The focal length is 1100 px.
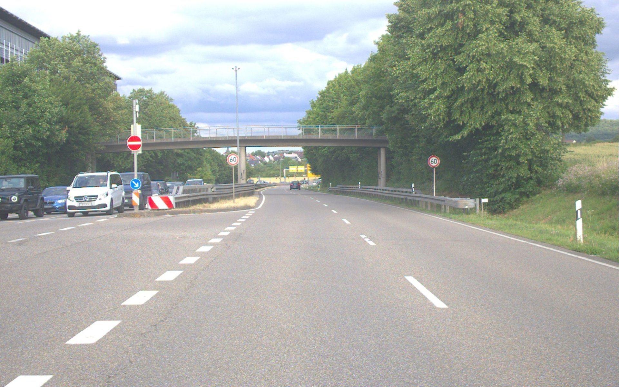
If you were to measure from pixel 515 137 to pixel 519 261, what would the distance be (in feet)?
87.4

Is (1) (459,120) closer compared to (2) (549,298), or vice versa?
(2) (549,298)

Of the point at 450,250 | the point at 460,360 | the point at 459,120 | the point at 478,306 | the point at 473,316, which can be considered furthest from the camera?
the point at 459,120

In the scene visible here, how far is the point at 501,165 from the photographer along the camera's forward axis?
157ft

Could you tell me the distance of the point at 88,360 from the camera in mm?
9141

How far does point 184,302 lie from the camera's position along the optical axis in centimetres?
1342

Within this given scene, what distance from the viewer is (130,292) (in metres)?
14.6

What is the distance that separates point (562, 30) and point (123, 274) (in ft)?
114

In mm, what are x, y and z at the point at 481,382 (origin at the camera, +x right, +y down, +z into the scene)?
(1285, 1417, 8150)

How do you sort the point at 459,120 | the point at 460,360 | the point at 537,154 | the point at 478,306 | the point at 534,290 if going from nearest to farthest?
1. the point at 460,360
2. the point at 478,306
3. the point at 534,290
4. the point at 537,154
5. the point at 459,120

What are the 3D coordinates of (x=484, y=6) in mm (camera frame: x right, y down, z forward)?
(7421, -7621, 46452)

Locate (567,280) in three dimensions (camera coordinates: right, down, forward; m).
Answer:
(3.89, 1.34, 16.48)

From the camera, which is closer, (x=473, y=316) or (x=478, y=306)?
(x=473, y=316)

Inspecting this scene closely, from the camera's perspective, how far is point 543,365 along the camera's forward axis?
9064mm

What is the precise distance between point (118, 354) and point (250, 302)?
416 cm

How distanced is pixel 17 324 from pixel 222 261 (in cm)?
854

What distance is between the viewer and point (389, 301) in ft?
44.9

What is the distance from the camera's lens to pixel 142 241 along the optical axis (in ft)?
85.5

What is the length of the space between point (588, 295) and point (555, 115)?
33126 millimetres

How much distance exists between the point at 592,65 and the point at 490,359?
1574 inches

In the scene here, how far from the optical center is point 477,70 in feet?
152

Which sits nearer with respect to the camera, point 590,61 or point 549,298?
point 549,298

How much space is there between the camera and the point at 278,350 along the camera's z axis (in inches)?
385
